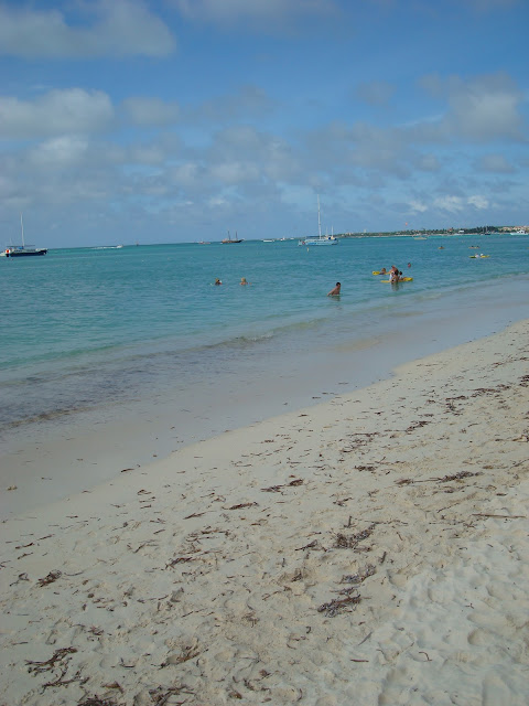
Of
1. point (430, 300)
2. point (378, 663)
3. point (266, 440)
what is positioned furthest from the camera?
point (430, 300)

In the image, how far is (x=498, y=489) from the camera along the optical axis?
5969mm

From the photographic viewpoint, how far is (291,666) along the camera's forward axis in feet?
12.2

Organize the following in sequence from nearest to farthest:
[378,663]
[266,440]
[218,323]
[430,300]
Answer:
[378,663] → [266,440] → [218,323] → [430,300]

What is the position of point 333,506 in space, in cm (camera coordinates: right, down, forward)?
(76, 169, 604)

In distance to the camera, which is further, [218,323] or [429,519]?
[218,323]

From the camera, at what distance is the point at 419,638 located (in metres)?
3.85

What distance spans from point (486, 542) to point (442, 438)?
3.22m

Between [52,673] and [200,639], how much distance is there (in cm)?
104

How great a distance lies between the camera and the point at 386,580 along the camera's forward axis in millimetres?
4559

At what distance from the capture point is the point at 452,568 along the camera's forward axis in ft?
15.1

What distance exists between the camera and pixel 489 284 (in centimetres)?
3944

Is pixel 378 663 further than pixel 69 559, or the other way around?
pixel 69 559

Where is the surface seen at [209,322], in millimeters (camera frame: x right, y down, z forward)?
(-2498, -1388, 25125)

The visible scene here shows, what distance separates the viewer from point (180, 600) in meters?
4.57

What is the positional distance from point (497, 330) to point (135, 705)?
18.7 meters

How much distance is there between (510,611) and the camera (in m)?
3.98

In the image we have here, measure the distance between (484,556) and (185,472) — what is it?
13.8 feet

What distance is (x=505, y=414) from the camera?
350 inches

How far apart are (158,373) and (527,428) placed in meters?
9.66

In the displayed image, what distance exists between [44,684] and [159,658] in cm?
78

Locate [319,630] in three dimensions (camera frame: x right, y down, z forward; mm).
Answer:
(402, 2044, 4047)
